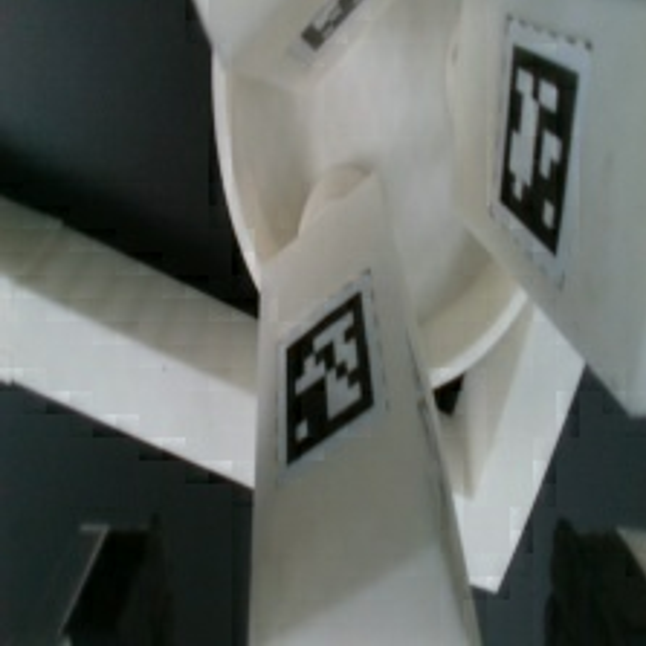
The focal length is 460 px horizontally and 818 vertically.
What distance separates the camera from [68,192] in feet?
0.530

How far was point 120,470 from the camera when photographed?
0.192 meters

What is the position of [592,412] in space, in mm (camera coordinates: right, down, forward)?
(109, 20, 184)

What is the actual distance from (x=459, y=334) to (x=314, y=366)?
0.211 ft

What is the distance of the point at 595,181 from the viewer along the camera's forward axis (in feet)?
0.261

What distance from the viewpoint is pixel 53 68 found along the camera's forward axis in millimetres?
151

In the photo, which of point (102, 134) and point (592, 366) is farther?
point (102, 134)

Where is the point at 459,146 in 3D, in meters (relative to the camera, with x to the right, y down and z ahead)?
(0.037, -0.027, 0.124)

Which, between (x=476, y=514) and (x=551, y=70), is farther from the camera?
(x=476, y=514)

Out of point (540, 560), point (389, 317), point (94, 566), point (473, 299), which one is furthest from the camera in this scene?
point (540, 560)

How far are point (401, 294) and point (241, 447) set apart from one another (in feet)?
0.244

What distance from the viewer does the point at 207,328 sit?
158 mm

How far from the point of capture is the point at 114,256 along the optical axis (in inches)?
6.44

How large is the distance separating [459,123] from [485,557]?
0.090 meters

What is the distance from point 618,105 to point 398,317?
4.4cm

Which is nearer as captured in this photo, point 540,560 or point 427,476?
point 427,476

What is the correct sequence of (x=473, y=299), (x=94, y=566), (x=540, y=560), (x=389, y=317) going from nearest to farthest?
1. (x=94, y=566)
2. (x=389, y=317)
3. (x=473, y=299)
4. (x=540, y=560)

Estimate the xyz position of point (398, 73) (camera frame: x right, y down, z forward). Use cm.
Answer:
(2.3, -4.4, 14.2)

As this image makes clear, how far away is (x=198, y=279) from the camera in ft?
0.557

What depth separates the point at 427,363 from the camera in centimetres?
14.8

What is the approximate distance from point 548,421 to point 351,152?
81 mm

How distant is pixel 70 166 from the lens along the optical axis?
159 mm

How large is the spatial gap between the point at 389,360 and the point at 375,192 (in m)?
0.035
